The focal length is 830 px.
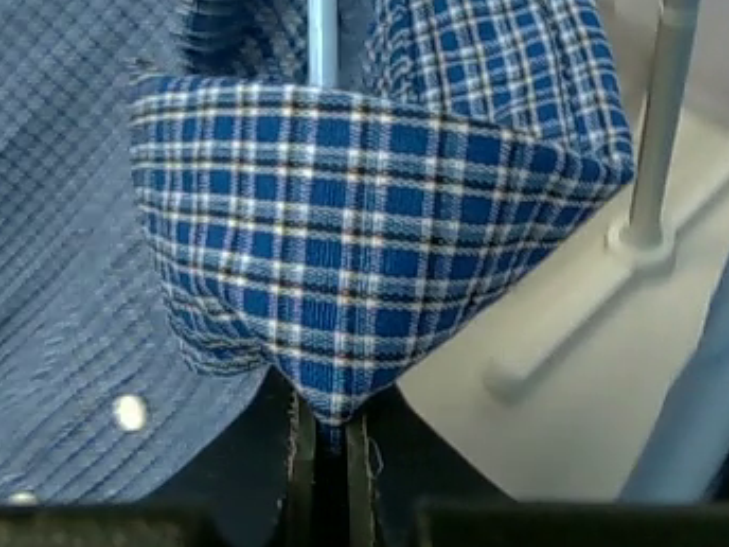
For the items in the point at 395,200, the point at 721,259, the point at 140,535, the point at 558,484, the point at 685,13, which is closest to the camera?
the point at 140,535

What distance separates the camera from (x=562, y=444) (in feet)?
2.02

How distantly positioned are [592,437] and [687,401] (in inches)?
11.02

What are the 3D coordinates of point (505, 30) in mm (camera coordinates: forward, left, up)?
(141, -24, 41)

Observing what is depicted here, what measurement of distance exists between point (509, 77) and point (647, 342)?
561mm

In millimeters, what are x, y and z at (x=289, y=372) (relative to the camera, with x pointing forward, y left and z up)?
(105, 10, -12)

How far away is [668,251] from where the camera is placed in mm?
683

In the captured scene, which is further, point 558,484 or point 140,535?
point 558,484

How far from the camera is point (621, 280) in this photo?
2.232 feet

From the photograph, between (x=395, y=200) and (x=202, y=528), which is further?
(x=395, y=200)

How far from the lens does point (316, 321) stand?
0.10 meters

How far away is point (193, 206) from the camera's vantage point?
112 millimetres

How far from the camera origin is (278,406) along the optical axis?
0.11 meters

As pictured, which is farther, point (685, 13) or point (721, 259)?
point (721, 259)

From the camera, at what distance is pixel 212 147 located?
0.11 meters

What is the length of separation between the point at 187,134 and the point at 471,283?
43 mm

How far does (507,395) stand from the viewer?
0.64 metres

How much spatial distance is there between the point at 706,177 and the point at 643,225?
0.11 meters

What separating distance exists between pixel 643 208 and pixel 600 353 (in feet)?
0.39

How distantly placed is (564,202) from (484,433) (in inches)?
21.26

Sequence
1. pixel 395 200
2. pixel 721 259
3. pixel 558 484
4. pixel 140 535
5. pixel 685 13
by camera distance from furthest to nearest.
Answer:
pixel 721 259 > pixel 558 484 > pixel 685 13 > pixel 395 200 > pixel 140 535

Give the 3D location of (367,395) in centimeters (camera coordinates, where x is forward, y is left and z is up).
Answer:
(10.4, 0.0, -1.5)

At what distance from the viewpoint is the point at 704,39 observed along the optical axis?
770 millimetres
